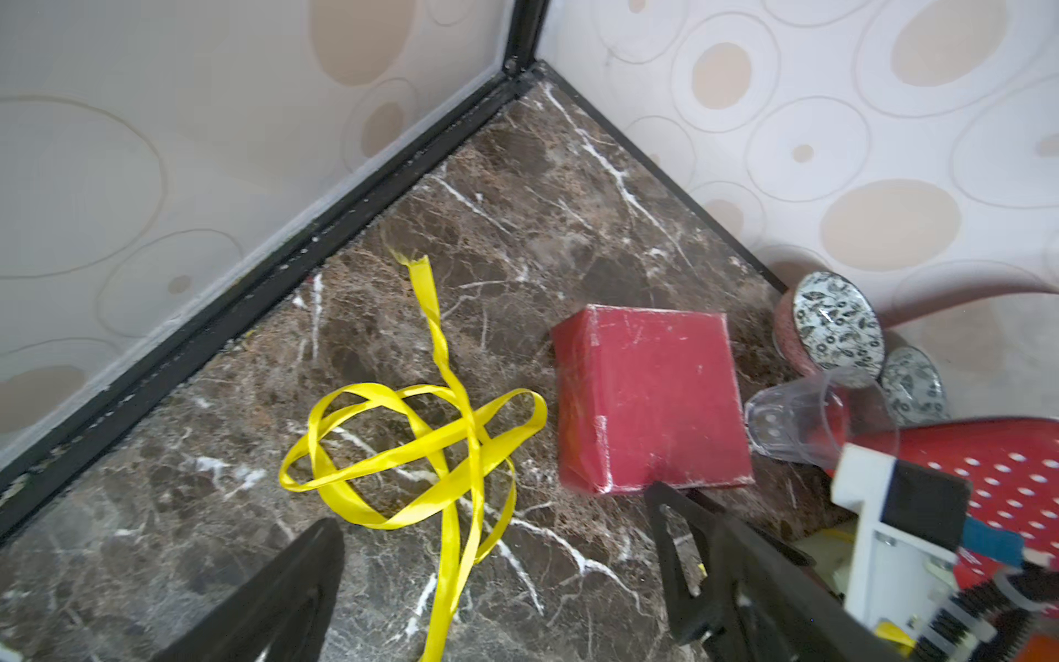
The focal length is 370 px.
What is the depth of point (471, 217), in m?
0.367
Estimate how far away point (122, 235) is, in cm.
23.8
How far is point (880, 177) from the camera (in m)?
0.356
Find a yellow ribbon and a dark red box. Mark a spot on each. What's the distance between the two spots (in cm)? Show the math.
Yellow ribbon: pixel (487, 451), depth ≈ 29.9 cm
Dark red box: pixel (645, 366), depth ≈ 28.7 cm
Gap in the image plane ≈ 14.0 cm
Depth gap = 29.9 − 28.7 = 1.2 cm
Distance = √(gap in the image plane² + depth gap²) = √(14.0² + 1.2²) = 14.1 cm
